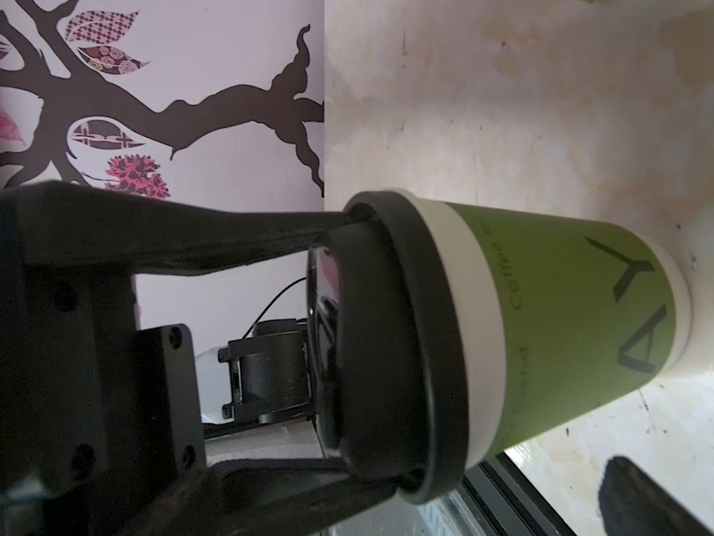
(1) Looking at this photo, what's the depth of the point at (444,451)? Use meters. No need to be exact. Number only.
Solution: 0.10
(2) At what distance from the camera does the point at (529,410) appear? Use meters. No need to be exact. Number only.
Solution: 0.11
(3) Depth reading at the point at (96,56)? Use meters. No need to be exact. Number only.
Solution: 0.59
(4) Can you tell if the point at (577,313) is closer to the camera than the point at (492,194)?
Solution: Yes
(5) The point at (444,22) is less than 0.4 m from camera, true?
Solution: Yes
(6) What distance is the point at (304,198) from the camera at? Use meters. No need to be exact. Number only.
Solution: 0.73
